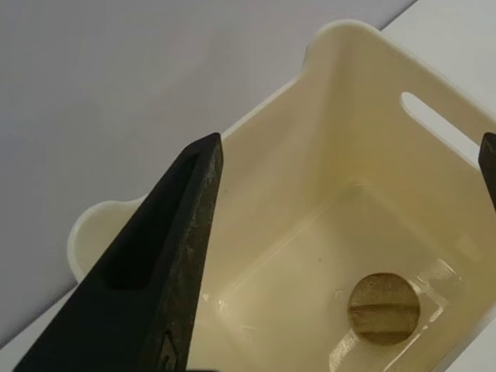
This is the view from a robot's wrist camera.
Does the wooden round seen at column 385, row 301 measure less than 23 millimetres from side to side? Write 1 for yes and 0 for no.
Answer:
0
